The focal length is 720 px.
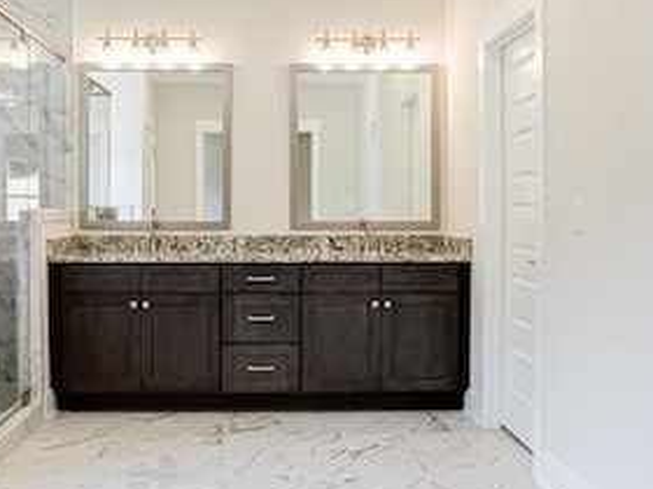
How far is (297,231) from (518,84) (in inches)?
62.9

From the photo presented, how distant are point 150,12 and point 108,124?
743mm

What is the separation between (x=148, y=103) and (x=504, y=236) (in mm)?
2257

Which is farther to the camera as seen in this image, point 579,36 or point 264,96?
point 264,96

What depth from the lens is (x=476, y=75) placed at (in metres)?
3.89

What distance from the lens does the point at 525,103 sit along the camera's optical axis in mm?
3407

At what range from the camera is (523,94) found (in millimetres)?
3442

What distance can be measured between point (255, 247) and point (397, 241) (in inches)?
34.5

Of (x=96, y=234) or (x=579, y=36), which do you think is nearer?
(x=579, y=36)

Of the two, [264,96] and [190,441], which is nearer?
[190,441]

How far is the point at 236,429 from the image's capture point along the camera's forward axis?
3.72 metres

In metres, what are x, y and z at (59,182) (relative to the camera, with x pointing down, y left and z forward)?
(-0.38, 1.63, 4.24)

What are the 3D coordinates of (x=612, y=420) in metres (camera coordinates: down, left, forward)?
(0.58, -0.94, 2.50)

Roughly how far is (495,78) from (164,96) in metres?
1.97

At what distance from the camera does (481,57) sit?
3.77 meters

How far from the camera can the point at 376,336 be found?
404cm

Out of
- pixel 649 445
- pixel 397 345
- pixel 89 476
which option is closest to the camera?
pixel 649 445

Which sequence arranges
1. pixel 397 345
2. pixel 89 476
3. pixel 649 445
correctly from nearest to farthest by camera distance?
1. pixel 649 445
2. pixel 89 476
3. pixel 397 345

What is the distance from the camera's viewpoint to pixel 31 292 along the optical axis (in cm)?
366

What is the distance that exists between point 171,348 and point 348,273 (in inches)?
42.0

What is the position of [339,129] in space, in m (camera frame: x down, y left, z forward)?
(-0.72, -0.07, 4.45)

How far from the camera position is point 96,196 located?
4343 millimetres

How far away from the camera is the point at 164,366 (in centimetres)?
395
